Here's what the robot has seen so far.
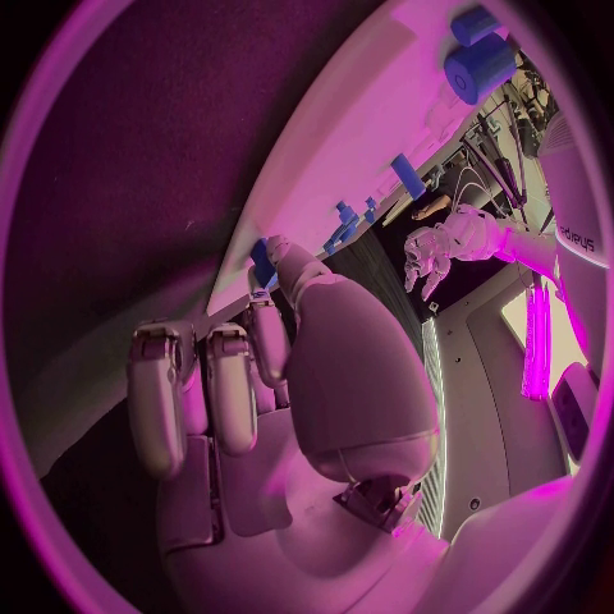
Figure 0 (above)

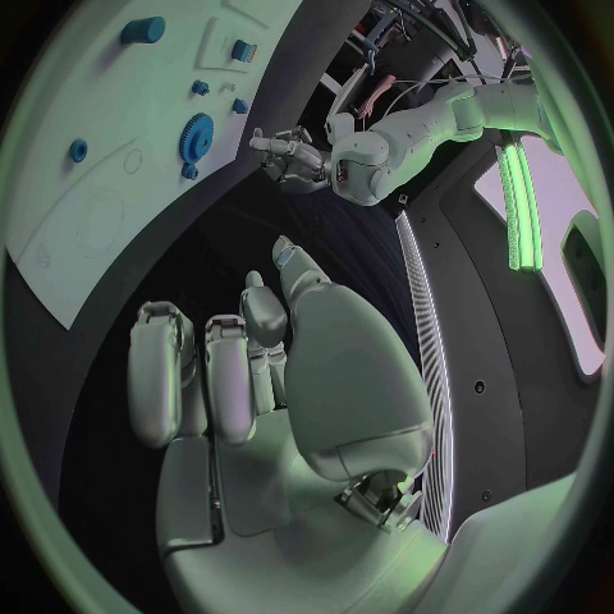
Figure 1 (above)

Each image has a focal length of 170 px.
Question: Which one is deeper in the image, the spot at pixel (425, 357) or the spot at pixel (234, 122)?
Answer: The farther one is the spot at pixel (425, 357).

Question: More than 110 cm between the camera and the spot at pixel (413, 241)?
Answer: yes

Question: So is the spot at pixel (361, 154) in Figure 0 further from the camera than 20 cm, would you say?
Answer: no

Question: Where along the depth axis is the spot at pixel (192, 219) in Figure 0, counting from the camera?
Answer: Roughly 6.7 cm.

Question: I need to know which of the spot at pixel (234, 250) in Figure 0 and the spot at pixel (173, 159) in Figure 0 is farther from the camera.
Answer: The spot at pixel (234, 250) in Figure 0, by depth.

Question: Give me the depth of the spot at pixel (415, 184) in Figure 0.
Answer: Looks like 12.7 cm.

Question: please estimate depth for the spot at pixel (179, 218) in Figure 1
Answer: The spot at pixel (179, 218) in Figure 1 sits about 25.9 cm away.

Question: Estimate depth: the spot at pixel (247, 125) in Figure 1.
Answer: 27.9 cm from the camera.

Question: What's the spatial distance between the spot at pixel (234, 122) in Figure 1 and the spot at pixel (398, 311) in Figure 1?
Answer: Best guess: 140.2 cm.

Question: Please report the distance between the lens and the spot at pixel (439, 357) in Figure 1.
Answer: Roughly 116.2 cm from the viewpoint.

